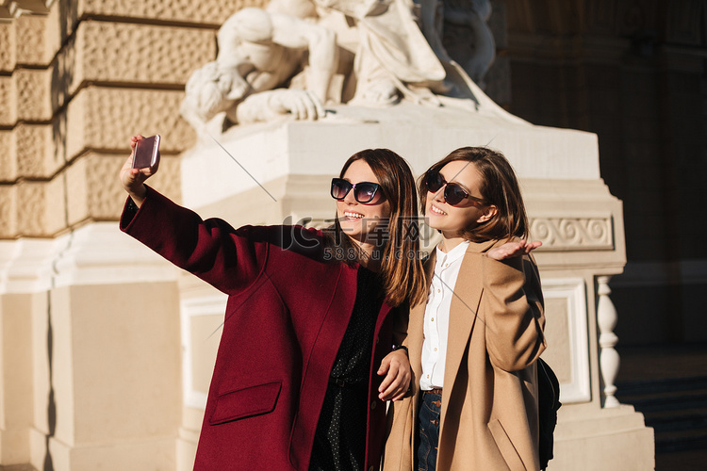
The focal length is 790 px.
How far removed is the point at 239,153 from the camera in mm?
4203

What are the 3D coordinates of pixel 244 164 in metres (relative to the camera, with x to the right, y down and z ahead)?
(-0.57, -0.37, 4.12)

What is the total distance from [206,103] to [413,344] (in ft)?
9.20

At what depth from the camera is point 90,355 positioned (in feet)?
15.1

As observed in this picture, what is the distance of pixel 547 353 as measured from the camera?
4.03m

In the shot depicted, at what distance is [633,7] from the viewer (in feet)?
39.5

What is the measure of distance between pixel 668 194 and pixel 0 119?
9484 mm

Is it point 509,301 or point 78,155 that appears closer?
point 509,301

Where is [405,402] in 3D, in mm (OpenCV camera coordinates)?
(139, 445, 2109)

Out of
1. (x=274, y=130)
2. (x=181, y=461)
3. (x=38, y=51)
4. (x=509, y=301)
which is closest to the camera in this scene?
(x=509, y=301)

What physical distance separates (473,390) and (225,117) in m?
3.13

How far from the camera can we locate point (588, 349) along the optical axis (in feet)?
13.4

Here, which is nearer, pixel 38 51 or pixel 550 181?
pixel 550 181

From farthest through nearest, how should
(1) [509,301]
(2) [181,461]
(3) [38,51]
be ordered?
(3) [38,51] → (2) [181,461] → (1) [509,301]

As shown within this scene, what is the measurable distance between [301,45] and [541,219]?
175 centimetres

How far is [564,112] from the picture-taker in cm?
1186

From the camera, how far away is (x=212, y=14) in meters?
5.25

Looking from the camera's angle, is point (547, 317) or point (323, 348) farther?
point (547, 317)

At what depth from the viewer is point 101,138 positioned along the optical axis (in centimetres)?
493

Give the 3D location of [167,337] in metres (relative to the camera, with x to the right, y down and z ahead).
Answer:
(-1.12, 0.61, 4.76)

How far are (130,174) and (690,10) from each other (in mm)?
12287

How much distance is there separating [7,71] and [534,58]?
8.10 metres

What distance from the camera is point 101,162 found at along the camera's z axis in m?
4.93
